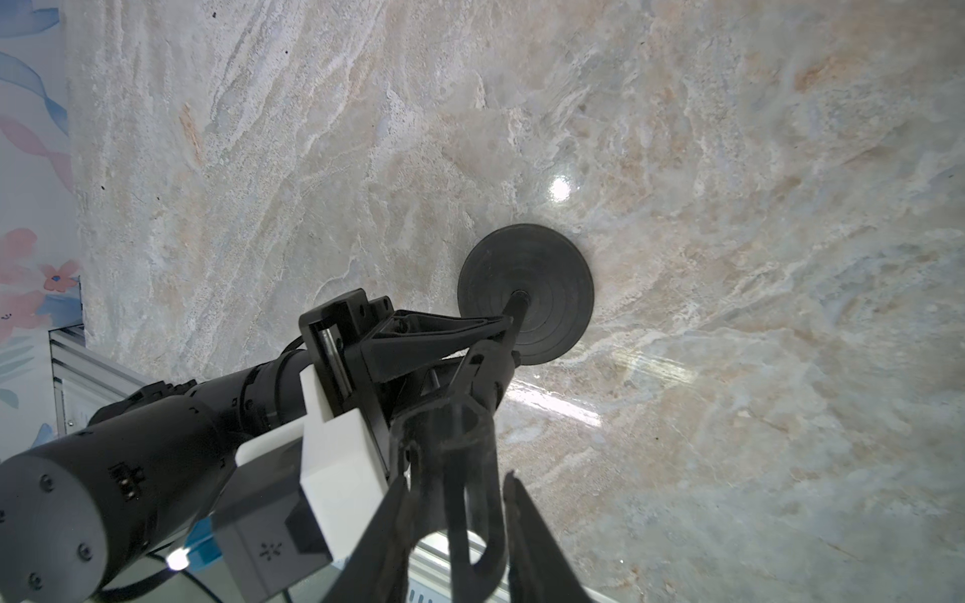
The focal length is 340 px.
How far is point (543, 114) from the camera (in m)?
0.269
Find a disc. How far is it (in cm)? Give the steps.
Pixel: (524, 258)
Opposite edges: (475, 246), (583, 331)
Span in the image = √((583 − 475)² + (331 − 246)²) = 137 px
Real span ≈ 11.4 cm
Distance from the camera = focal length × real span ÷ span in the image = 340 × 11.4 ÷ 137 = 28.3 cm
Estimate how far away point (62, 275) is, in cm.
49.7
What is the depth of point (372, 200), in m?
0.323
